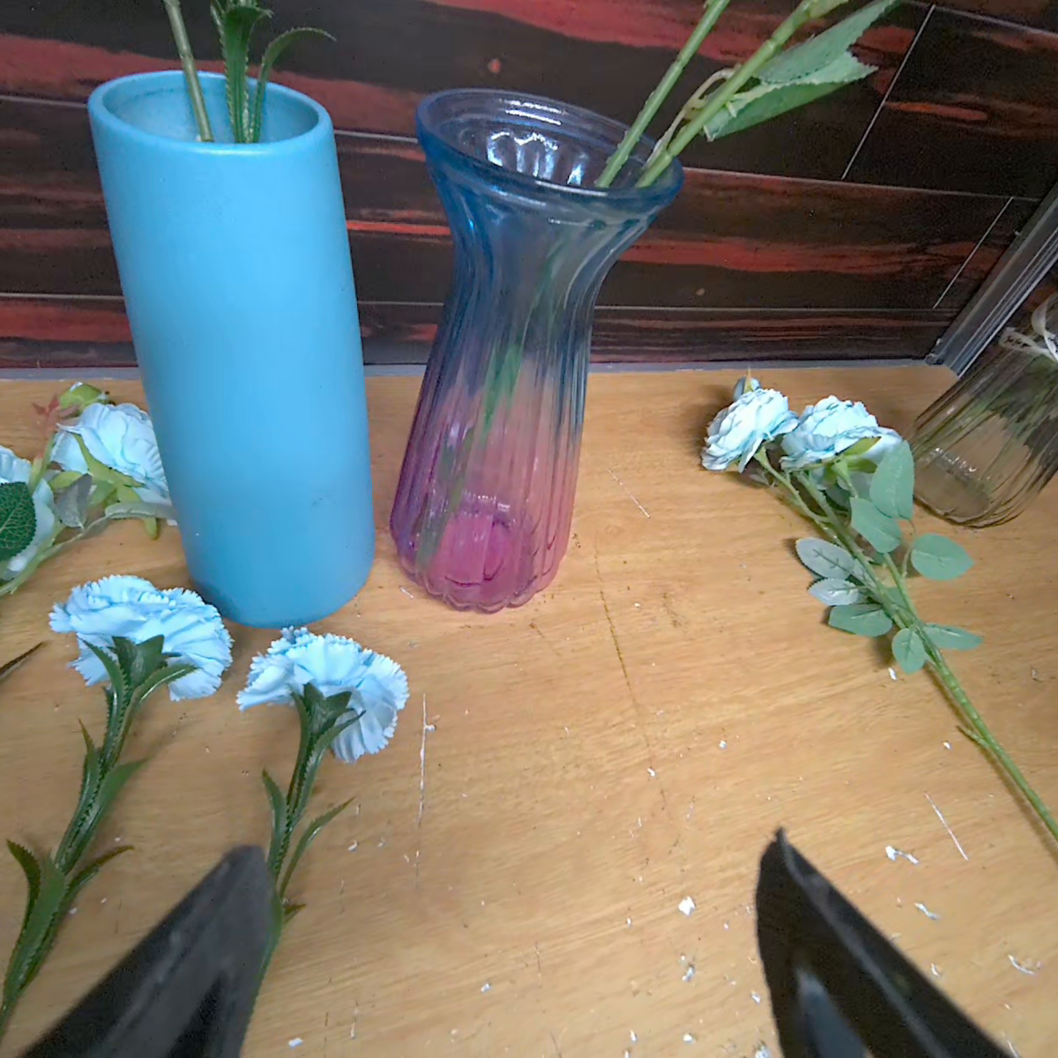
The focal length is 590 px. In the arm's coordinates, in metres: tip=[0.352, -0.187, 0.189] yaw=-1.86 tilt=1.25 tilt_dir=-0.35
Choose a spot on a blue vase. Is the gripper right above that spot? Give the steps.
Blue vase: pixel (227, 229)
Spot straight below the gripper: (410, 1031)
Error right in the image: about -0.088 m
Error up in the image: about 0.159 m
Image right, in the arm's axes = (cos(yaw), sin(yaw)) = (cos(-1.86), sin(-1.86)) = (-0.285, -0.958)
Image up, in the arm's axes = (-sin(yaw), cos(yaw)) = (0.958, -0.285)
Move = error right * image right + error up * image up = -0.088 * (-0.285, -0.958) + 0.159 * (0.958, -0.285) = (0.177, 0.039) m
Goal = tip + move = (0.352, -0.187) + (0.177, 0.039) = (0.529, -0.148) m
Length of the move = sqrt(0.177^2 + 0.039^2) = 0.181 m
Lined up (within 0.02 m)? 0.181 >= 0.02, so no
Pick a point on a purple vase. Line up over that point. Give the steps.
Purple vase: pixel (516, 424)
Spot straight below the gripper: (410, 1031)
Error right in the image: about 0.018 m
Error up in the image: about 0.185 m
Image right, in the arm's axes = (cos(yaw), sin(yaw)) = (cos(-1.86), sin(-1.86)) = (-0.285, -0.958)
Image up, in the arm's axes = (-sin(yaw), cos(yaw)) = (0.958, -0.285)
Move = error right * image right + error up * image up = 0.018 * (-0.285, -0.958) + 0.185 * (0.958, -0.285) = (0.172, -0.070) m
Goal = tip + move = (0.352, -0.187) + (0.172, -0.070) = (0.524, -0.257) m
Length of the move = sqrt(0.172^2 + (-0.070)^2) = 0.186 m
Lined up before the move (within 0.02 m)? 0.186 >= 0.02, so no
